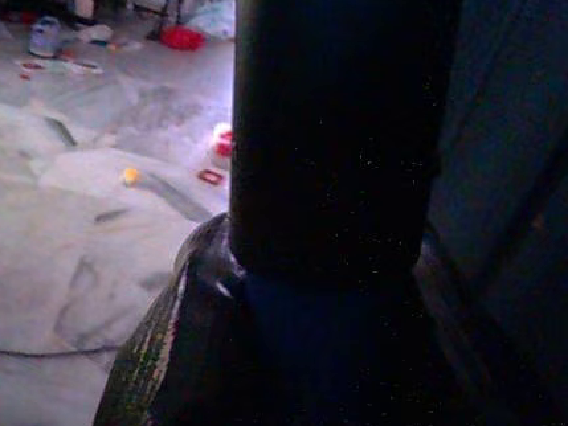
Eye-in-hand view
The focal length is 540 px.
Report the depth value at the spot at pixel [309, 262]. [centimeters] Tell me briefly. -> It's roughly 6.5cm from the lens.
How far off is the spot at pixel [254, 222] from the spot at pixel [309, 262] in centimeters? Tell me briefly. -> Around 0.8cm.
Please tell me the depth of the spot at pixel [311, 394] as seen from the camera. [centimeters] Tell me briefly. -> Roughly 7.3cm from the viewpoint.
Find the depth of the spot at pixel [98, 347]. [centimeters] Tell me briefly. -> Depth: 104.9cm.
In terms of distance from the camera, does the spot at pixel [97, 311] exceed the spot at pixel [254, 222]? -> yes
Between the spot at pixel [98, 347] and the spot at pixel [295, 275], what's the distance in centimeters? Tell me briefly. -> 108.0cm or so.
